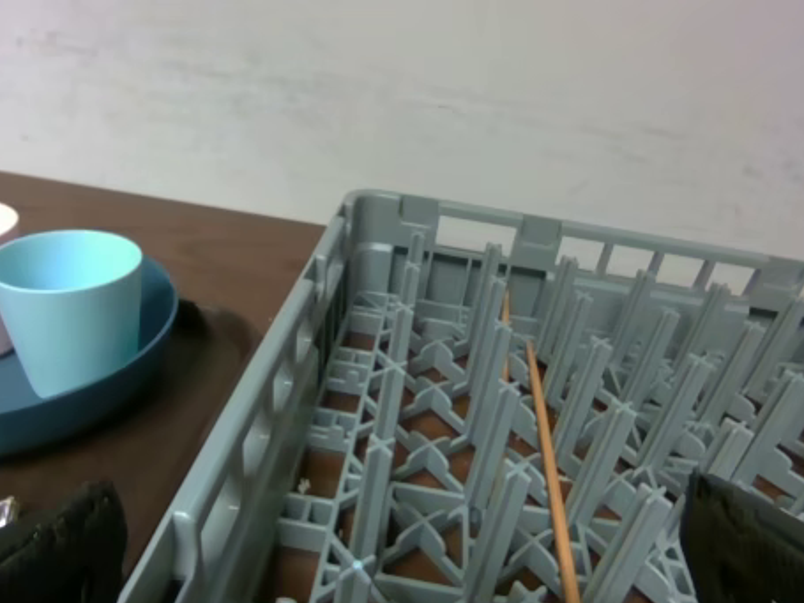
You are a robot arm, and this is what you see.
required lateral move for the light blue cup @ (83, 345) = left
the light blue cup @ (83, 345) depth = 299 millimetres
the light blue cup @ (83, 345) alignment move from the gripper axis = left: 162 millimetres, then down: 67 millimetres
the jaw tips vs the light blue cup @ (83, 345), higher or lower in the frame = lower
